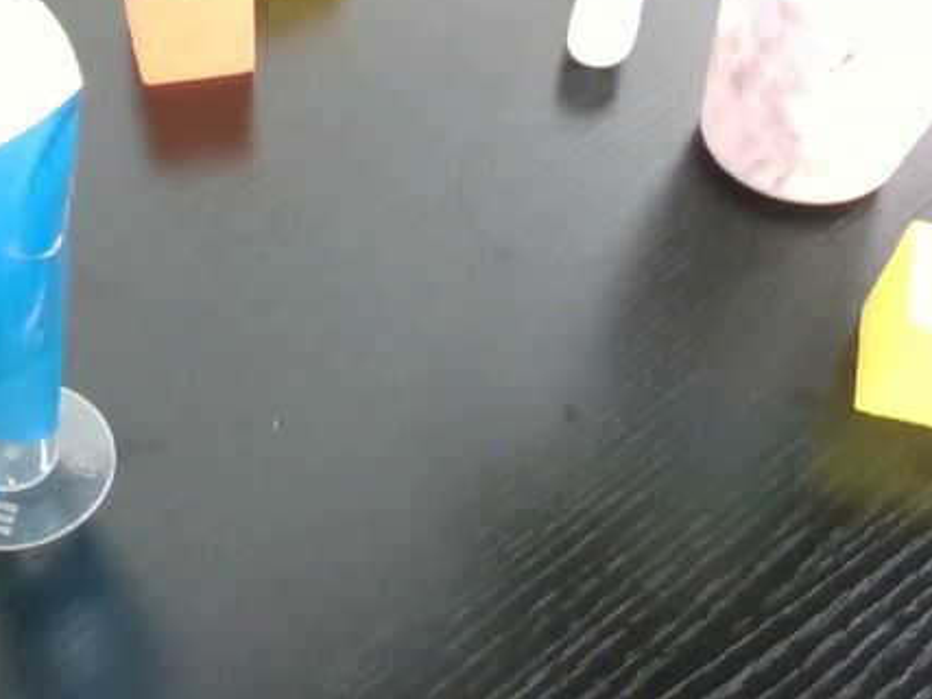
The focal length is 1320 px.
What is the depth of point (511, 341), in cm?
36.0
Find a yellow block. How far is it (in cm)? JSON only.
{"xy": [913, 333], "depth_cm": 32.1}
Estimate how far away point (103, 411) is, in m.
0.35
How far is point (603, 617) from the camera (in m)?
0.31
